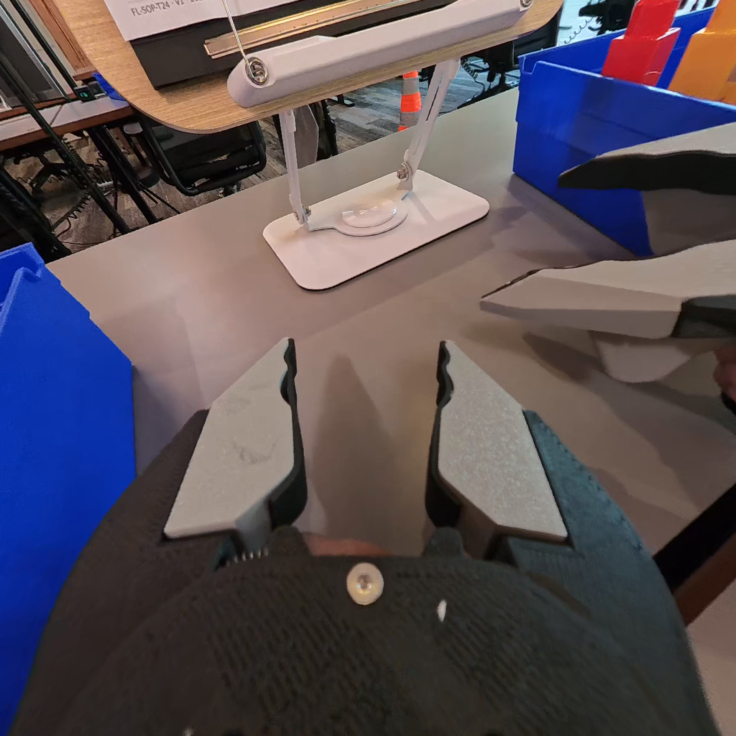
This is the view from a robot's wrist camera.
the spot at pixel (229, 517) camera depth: 6.3 cm
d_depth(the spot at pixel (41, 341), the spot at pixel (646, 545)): 2.1 cm
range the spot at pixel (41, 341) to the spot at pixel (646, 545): 31.1 cm
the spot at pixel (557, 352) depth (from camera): 21.0 cm
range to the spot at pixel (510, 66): 220.0 cm
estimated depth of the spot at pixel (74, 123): 141.1 cm
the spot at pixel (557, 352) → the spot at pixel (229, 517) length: 21.9 cm
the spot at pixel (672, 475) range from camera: 15.5 cm
